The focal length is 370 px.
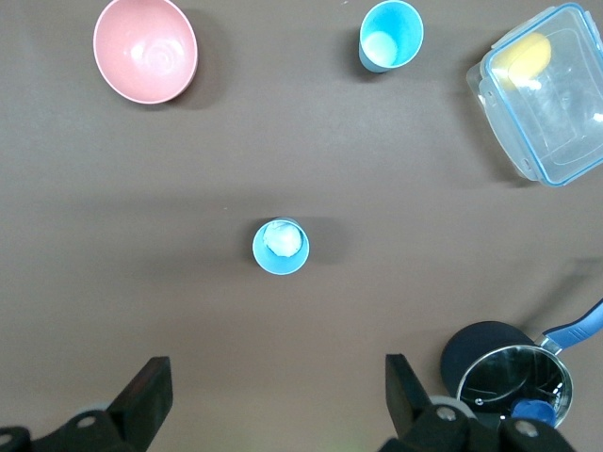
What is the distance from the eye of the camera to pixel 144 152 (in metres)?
0.55

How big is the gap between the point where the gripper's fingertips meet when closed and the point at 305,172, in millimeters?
413

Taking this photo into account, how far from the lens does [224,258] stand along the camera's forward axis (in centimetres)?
58.2

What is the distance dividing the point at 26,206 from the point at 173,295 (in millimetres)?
266

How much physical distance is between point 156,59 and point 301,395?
1.900 feet

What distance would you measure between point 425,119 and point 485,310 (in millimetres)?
325

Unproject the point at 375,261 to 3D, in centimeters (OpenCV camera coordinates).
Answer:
(11.4, 5.4, 57.9)

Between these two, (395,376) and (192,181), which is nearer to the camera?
(395,376)

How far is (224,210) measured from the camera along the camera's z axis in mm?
566

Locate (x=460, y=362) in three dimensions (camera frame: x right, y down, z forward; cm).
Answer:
(23.9, 20.6, 55.4)

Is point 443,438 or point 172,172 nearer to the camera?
point 443,438

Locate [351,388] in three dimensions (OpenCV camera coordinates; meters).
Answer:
(0.083, 0.279, 0.628)

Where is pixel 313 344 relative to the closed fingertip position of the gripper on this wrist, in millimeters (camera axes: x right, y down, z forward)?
(27, 136, 448)

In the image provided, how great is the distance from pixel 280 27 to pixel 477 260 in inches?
18.07

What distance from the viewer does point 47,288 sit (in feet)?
1.96

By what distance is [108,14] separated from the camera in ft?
1.52

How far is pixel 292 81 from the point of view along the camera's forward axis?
52.4 centimetres

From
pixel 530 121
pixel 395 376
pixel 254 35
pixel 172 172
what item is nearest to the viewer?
pixel 395 376

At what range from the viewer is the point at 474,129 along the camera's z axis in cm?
53.4

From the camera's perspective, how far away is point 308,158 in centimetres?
54.7

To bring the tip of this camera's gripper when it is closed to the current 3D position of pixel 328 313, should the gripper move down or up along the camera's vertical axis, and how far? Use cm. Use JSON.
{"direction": "down", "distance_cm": 8.1}

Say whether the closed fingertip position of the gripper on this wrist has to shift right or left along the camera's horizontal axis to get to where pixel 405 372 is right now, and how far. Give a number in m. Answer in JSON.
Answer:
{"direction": "right", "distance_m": 0.047}

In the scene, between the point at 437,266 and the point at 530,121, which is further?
the point at 437,266

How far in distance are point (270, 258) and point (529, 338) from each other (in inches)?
16.75

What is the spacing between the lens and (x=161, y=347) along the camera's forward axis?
61.7cm

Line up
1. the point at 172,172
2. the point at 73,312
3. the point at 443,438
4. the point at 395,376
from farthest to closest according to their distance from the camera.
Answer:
1. the point at 73,312
2. the point at 172,172
3. the point at 395,376
4. the point at 443,438

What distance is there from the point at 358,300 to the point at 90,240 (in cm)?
44.1
